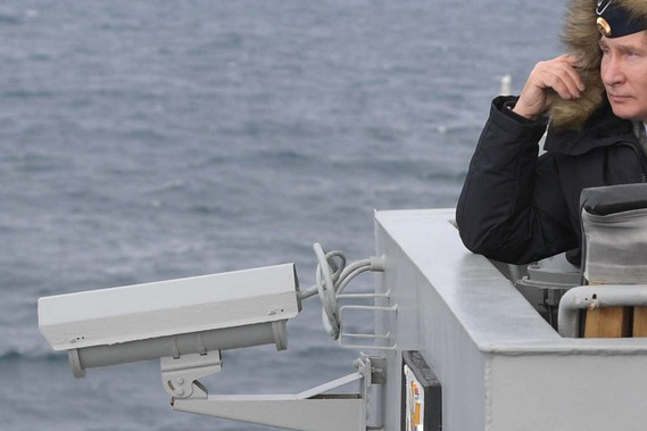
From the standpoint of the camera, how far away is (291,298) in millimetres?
5886

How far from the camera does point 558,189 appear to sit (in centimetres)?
493

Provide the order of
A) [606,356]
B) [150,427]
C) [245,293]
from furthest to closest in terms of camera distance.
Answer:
[150,427] → [245,293] → [606,356]

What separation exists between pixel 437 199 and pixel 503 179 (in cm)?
5568

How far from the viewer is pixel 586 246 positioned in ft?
13.8

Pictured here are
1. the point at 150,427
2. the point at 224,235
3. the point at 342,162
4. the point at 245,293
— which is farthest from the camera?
the point at 342,162

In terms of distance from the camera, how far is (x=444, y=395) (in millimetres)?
4520

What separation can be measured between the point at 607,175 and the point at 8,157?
6912 cm

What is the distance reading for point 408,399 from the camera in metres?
4.97

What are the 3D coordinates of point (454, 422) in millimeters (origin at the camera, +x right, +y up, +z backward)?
(306, -485, -4358)

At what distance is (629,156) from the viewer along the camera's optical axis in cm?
478

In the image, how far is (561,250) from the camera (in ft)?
16.5

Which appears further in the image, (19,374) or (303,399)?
(19,374)

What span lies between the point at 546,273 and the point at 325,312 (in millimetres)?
988

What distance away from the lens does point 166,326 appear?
19.6 ft

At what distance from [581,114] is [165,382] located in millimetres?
2003

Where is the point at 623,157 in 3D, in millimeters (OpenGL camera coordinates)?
(772, 150, -4784)

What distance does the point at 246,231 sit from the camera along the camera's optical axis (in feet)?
186

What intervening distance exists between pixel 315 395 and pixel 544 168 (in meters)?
1.87

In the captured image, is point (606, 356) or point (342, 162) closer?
point (606, 356)

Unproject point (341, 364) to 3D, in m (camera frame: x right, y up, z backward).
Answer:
(0.39, -3.23, -40.11)

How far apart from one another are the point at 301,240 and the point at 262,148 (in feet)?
63.1

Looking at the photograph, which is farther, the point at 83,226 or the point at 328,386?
the point at 83,226
